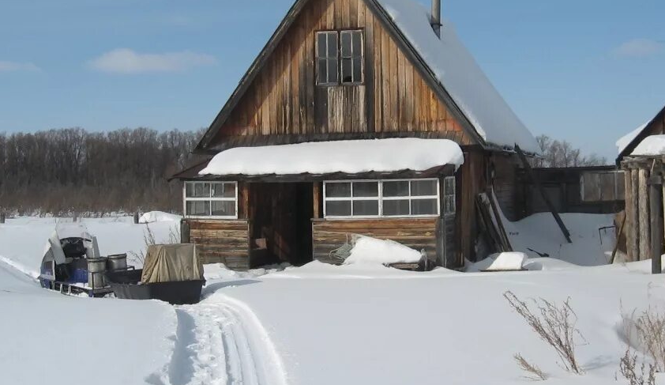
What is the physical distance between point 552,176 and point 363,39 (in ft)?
34.0

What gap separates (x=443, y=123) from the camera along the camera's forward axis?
19.7 meters

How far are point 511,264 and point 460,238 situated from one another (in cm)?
233

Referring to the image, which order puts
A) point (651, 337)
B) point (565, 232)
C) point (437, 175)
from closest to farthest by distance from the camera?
1. point (651, 337)
2. point (437, 175)
3. point (565, 232)

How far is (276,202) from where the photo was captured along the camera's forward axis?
72.2 feet

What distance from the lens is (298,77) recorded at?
822 inches

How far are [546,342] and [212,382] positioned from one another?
3.62m

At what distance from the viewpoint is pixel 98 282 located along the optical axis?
16086 millimetres

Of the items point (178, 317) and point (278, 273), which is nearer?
point (178, 317)

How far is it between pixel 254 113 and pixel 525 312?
13152mm

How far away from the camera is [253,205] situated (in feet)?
67.8

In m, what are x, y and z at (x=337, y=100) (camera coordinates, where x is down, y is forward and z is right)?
(-2.17, 20.52, 0.13)

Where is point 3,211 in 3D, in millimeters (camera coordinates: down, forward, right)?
(1046, 48965, -17911)

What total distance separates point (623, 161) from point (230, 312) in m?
8.73

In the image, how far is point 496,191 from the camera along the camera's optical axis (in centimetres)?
2330

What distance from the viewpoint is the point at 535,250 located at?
22.7 m

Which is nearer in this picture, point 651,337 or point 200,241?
point 651,337

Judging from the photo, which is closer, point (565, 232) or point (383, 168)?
point (383, 168)

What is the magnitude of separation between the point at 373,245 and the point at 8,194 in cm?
5496

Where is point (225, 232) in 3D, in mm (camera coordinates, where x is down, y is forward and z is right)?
(942, 20413, -2482)

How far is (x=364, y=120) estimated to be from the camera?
66.7ft

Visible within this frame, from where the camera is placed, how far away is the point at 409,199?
741 inches

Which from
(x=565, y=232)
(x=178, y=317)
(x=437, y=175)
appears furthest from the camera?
(x=565, y=232)
